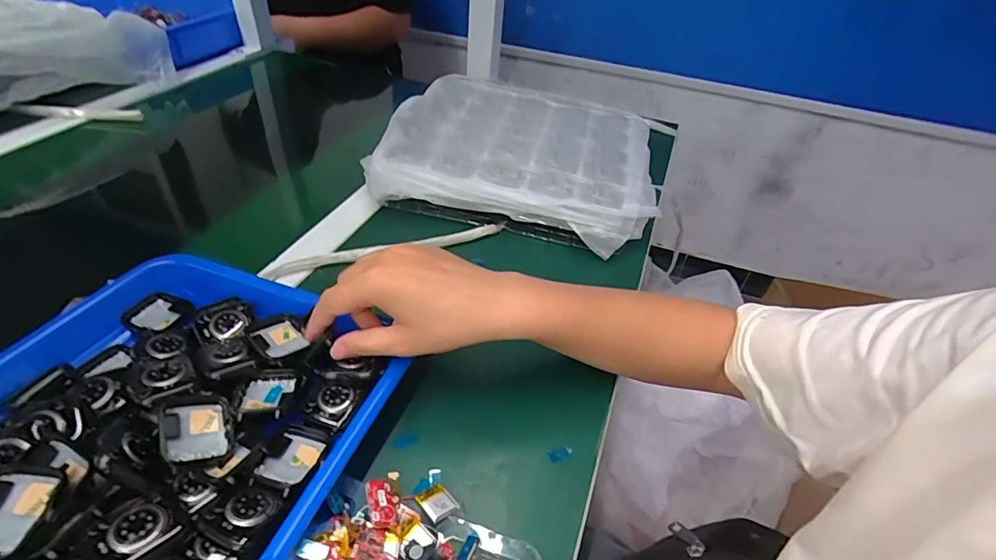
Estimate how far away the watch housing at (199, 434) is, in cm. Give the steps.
Opposite edges: (158, 429), (232, 429)
Actual size ~ 4.3 cm
Size in pixels = 232 - 158 = 74 px
Focal length ~ 480 px
Depth = focal length * actual size / size in pixels = 480 * 4.3 / 74 = 27.9 cm
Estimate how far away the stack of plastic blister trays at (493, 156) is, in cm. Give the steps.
Opposite edges: (379, 140), (658, 210)
Actual size ~ 33.2 cm
Size in pixels = sqrt((658 - 379)**2 + (210 - 140)**2) = 288 px
Depth = focal length * actual size / size in pixels = 480 * 33.2 / 288 = 55.3 cm
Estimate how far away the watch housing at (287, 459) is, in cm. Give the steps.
Opposite edges: (316, 429), (273, 484)
Actual size ~ 4.2 cm
Size in pixels = sqrt((316 - 273)**2 + (484 - 429)**2) = 70 px
Depth = focal length * actual size / size in pixels = 480 * 4.2 / 70 = 28.8 cm
